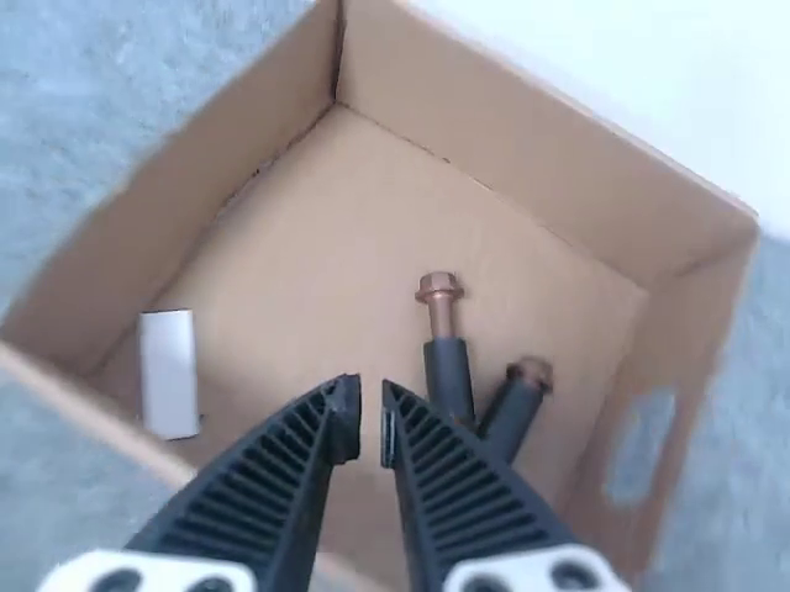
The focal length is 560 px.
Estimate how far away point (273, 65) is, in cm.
20.8
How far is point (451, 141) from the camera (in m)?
0.260
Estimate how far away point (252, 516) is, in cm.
8.8
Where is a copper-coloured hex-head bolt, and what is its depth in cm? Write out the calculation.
Pixel: (440, 290)
Endpoints: (430, 272), (453, 327)
Span in pixels = √((453 − 430)² + (327 − 272)²) = 60 px
True span ≈ 2.5 cm
Distance from the camera = focal length × true span / span in pixels = 560 × 2.5 / 60 = 23.3 cm
